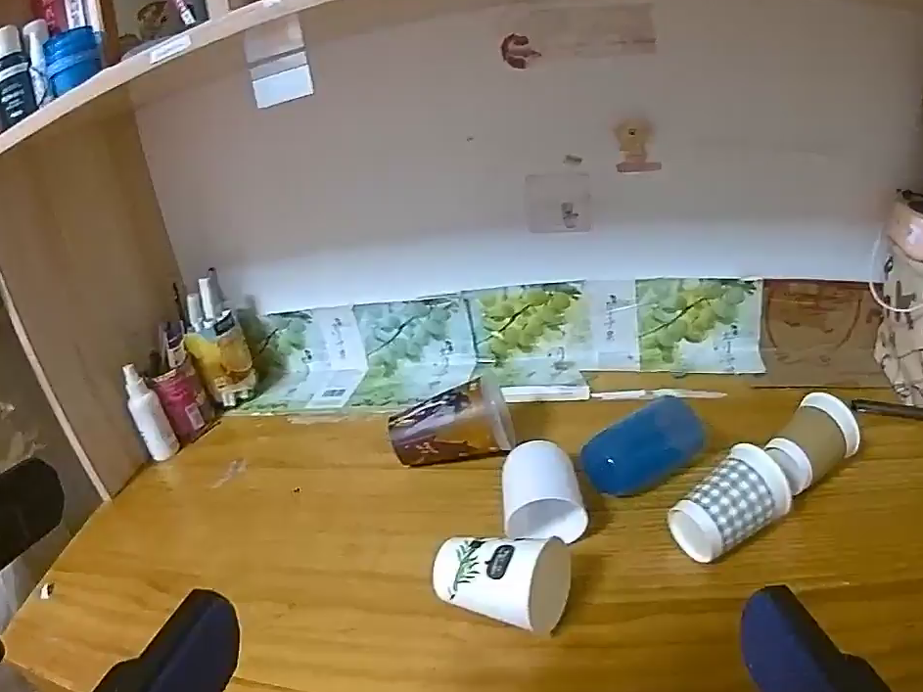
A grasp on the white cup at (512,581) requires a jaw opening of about 0.058m.
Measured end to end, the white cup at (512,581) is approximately 0.100m.
